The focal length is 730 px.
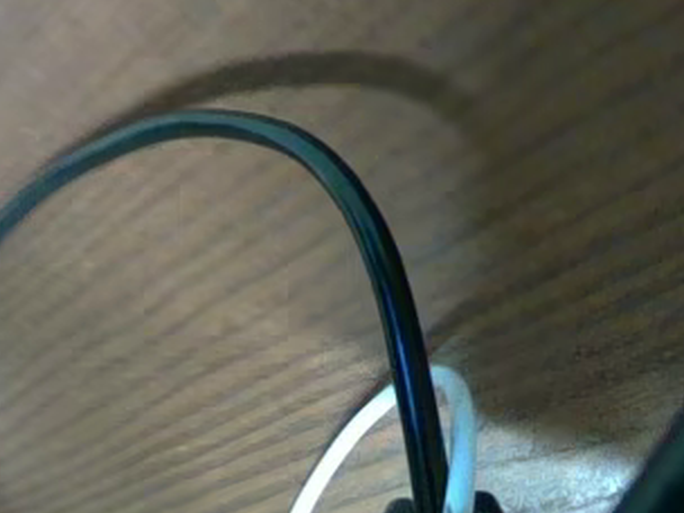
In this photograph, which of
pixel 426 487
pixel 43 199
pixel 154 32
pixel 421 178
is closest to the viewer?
pixel 426 487

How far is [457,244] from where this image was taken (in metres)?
0.111

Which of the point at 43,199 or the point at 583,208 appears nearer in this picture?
the point at 583,208

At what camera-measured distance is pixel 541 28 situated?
99 millimetres

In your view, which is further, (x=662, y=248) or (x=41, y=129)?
(x=41, y=129)

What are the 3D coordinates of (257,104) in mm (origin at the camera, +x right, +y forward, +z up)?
(-13, 124, 25)

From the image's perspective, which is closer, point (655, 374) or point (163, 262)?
point (655, 374)

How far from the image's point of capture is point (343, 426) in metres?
0.127

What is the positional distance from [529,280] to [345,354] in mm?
35

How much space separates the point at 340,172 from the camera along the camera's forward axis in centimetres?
11.6

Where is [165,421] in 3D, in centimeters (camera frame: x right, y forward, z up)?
(-3.5, 14.8, -3.3)

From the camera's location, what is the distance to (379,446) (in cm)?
12.4

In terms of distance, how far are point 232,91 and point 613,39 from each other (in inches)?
2.43

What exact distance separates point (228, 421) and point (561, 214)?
0.246ft

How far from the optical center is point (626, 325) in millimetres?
100

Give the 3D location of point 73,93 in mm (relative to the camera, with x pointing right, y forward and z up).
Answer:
(-49, 144, 30)

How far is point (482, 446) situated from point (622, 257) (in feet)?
0.125

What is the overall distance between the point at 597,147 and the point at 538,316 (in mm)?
26

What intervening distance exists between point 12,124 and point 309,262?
7.1 centimetres

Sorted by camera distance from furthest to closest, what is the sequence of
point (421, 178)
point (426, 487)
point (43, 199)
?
point (43, 199)
point (421, 178)
point (426, 487)

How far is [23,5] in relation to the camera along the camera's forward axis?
0.478 ft

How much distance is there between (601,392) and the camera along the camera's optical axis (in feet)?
0.339

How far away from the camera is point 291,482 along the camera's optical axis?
136 mm
